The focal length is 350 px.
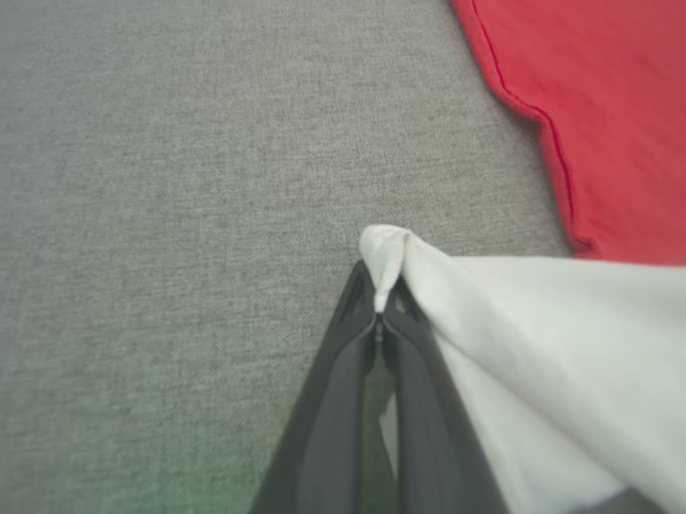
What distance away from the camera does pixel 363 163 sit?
109 millimetres

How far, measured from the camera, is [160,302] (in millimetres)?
90

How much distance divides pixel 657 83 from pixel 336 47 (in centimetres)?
12.6

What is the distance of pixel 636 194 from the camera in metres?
0.100

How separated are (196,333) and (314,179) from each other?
0.175 feet

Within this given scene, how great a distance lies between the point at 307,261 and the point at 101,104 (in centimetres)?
9.7

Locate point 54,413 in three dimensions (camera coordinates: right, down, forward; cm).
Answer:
(-6.4, 3.5, 7.9)

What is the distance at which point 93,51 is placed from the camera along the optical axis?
13.8 cm

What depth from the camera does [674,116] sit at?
114 millimetres

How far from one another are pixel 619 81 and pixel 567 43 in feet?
0.088

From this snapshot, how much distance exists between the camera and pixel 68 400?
3.17 inches

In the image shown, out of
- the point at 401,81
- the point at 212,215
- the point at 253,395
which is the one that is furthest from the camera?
the point at 401,81

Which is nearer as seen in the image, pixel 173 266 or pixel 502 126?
pixel 173 266

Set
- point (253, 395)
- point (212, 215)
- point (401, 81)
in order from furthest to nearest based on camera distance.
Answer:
1. point (401, 81)
2. point (212, 215)
3. point (253, 395)

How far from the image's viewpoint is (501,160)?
10.9cm

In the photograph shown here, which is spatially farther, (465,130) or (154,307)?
(465,130)

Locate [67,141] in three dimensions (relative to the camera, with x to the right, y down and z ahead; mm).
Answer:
(-90, -38, 115)

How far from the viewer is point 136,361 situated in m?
0.084

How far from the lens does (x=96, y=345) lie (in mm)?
86

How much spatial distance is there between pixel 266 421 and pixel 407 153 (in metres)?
0.086

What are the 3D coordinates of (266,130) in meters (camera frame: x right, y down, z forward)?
(-0.025, -0.042, 0.115)

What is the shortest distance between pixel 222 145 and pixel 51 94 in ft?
0.241

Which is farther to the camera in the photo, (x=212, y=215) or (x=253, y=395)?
(x=212, y=215)
